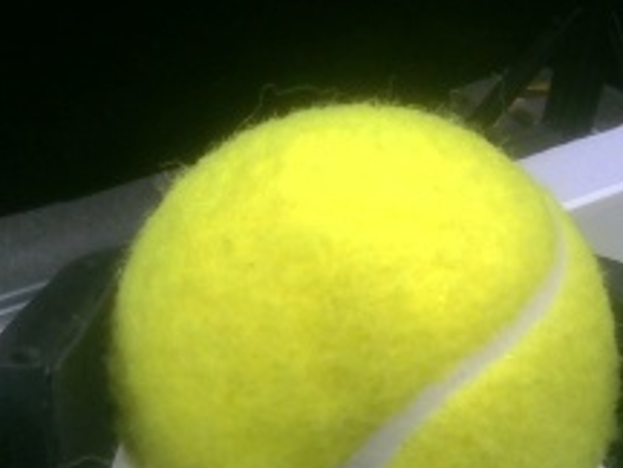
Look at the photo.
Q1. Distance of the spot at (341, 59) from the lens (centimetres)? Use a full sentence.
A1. The z-distance from the camera to the spot at (341, 59) is 118.3cm.

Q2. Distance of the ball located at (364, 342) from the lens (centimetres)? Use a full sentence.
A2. The z-distance from the camera to the ball located at (364, 342) is 6.6cm.

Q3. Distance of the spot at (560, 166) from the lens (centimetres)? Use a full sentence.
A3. The z-distance from the camera to the spot at (560, 166) is 33.6cm.

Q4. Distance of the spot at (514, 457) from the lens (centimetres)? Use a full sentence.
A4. The z-distance from the camera to the spot at (514, 457) is 6.8cm.

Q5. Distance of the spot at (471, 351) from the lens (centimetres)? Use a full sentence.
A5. The z-distance from the camera to the spot at (471, 351) is 6.7cm.

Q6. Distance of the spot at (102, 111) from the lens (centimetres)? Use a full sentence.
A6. The z-distance from the camera to the spot at (102, 111) is 107.0cm.

